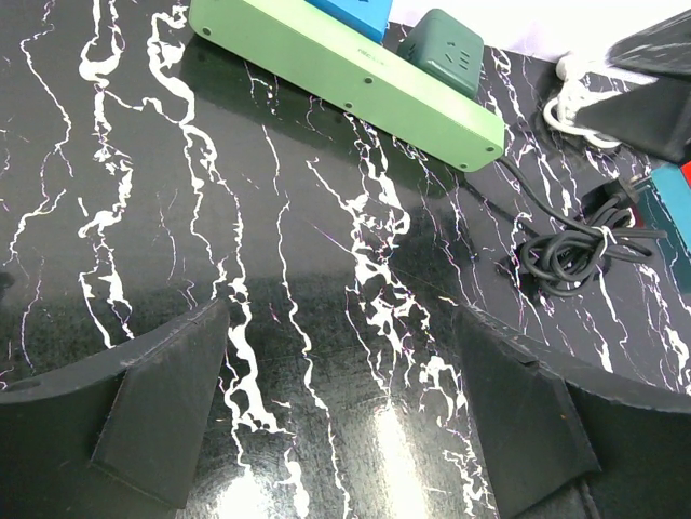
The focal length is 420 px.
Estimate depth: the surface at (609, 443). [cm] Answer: Its depth is about 6.6 centimetres.
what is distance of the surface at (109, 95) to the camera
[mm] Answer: 253 millimetres or so.
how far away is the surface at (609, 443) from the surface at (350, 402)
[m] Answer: The distance is about 0.203 metres.
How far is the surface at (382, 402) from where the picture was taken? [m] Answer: Roughly 0.266 metres.
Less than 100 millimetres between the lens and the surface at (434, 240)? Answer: No
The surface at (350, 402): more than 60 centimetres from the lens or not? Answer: No
